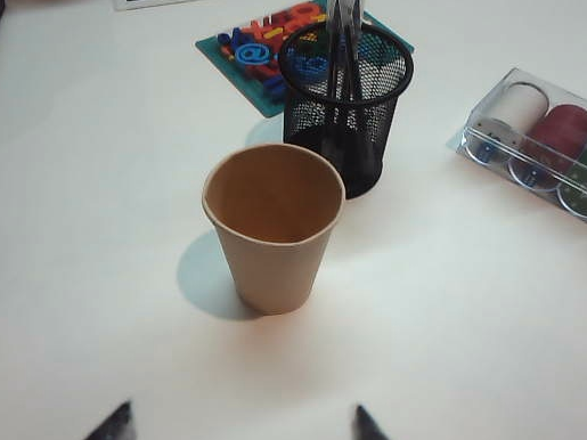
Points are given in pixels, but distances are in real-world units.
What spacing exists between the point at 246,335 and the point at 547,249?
0.224 metres

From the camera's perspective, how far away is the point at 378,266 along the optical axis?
362 millimetres

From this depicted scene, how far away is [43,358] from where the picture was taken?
0.314 m

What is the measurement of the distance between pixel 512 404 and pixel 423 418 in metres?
0.055

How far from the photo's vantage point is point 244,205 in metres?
0.323

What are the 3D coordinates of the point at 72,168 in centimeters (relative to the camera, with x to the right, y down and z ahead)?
(-17.4, -4.1, 40.7)

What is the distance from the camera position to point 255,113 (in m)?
0.453

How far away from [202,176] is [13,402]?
0.198 m

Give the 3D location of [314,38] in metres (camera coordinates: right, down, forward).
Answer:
(0.015, -0.131, 0.372)

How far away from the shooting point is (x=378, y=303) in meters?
0.344

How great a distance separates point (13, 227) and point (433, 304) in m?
0.299

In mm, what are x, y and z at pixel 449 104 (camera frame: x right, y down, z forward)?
(141, -105, 470)

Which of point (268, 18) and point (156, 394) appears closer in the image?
point (156, 394)

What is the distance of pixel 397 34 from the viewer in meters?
0.532

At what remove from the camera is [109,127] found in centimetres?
43.7

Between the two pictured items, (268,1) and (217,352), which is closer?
(217,352)

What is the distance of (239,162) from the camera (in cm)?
30.0

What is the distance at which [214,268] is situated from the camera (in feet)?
1.170

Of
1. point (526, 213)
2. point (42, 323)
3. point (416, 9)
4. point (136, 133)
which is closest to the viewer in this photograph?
point (42, 323)

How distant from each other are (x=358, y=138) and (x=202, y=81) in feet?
0.638

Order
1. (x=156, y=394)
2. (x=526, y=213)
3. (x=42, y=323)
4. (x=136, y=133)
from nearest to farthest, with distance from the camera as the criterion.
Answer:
(x=156, y=394), (x=42, y=323), (x=526, y=213), (x=136, y=133)

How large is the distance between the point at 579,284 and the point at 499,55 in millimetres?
261

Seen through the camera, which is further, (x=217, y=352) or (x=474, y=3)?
(x=474, y=3)
